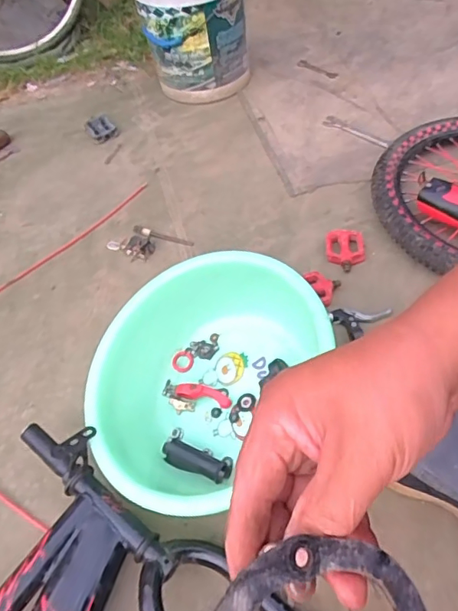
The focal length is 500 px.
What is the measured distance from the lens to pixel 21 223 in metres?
1.132

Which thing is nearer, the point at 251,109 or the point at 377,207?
the point at 377,207

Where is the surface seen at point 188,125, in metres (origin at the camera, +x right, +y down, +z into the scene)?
(-0.111, -0.499, 1.348)

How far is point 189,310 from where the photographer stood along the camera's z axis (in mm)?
815

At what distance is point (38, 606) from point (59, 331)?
438mm

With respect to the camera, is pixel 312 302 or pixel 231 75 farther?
pixel 231 75

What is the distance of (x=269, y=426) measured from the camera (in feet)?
0.775

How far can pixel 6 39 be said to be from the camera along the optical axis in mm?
1624

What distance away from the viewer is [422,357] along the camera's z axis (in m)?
0.225

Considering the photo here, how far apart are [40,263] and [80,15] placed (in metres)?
1.101

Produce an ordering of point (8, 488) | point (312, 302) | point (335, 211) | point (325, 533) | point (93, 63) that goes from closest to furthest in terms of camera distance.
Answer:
point (325, 533) → point (312, 302) → point (8, 488) → point (335, 211) → point (93, 63)

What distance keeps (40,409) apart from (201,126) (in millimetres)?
860

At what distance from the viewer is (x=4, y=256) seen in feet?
3.563

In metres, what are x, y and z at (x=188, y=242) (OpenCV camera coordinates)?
(-0.083, -0.134, 1.040)

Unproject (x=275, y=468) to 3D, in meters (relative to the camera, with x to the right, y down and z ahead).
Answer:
(0.022, 0.074, 0.235)

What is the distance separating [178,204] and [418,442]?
972 mm

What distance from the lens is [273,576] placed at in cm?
20.1

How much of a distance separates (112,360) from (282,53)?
48.10 inches

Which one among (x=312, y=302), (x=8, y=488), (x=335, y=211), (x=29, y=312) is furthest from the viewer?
(x=335, y=211)

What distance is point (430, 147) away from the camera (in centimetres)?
105.3

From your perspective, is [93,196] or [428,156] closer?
[428,156]

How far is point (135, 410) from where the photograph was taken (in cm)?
77.2

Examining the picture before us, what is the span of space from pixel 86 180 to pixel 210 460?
2.680ft
